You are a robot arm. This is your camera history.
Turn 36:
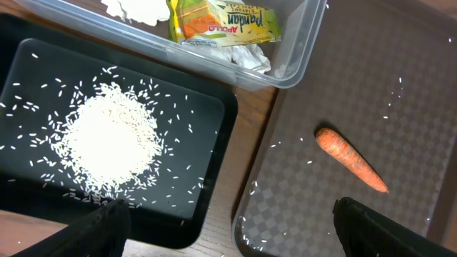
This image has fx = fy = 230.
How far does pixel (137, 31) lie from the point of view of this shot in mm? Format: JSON {"result_mm": 203}
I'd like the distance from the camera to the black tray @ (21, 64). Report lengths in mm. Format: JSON {"result_mm": 263}
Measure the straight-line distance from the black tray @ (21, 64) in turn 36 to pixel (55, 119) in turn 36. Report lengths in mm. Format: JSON {"result_mm": 72}
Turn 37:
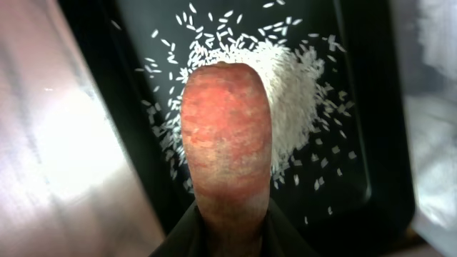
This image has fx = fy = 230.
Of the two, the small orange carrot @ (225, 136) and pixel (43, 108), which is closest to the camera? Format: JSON {"result": "small orange carrot @ (225, 136)"}
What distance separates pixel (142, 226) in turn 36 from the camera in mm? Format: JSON {"result_mm": 272}
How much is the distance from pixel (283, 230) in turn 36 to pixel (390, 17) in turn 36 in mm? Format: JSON {"result_mm": 336}
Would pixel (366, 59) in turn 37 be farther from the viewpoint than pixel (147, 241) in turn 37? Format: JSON {"result": false}
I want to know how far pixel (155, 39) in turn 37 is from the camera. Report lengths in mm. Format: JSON {"result_mm": 171}
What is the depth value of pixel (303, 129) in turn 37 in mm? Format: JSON {"result_mm": 196}
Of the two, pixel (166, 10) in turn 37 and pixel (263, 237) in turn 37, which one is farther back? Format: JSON {"result": "pixel (166, 10) in turn 37"}
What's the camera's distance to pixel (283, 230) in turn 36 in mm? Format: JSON {"result_mm": 308}
